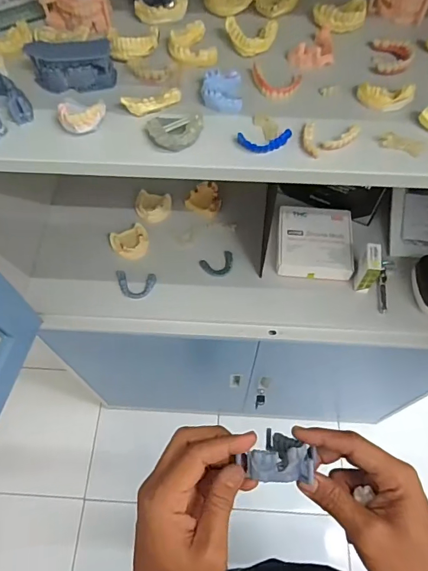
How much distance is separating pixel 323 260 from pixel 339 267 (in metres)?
0.032

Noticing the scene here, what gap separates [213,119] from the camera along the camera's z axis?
1.554 ft

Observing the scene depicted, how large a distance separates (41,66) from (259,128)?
256 mm

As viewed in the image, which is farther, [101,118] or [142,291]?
[142,291]

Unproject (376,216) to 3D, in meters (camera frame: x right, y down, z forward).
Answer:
(0.325, -0.138, 0.861)

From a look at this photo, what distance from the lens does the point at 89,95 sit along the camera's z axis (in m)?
0.484

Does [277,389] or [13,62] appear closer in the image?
[13,62]

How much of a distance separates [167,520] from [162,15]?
56.3 cm

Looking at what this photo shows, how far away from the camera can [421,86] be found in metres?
0.504

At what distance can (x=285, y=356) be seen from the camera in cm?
147.5

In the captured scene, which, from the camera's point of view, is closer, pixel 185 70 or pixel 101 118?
pixel 101 118

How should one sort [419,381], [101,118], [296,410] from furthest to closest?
[296,410]
[419,381]
[101,118]

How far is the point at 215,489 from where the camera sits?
34.3 centimetres

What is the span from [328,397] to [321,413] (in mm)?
63

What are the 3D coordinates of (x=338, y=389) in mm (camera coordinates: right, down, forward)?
(401, 335, 1394)

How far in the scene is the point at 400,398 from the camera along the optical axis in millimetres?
1256

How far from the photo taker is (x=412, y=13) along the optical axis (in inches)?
21.07

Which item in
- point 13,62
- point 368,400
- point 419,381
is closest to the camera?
point 13,62

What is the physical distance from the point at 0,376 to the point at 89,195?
1.342 feet

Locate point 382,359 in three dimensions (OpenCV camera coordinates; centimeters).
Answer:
(50.2, 22.1, 128.4)

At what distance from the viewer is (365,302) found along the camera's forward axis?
2.614ft

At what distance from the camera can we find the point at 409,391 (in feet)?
4.036

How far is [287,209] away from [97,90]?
454 mm
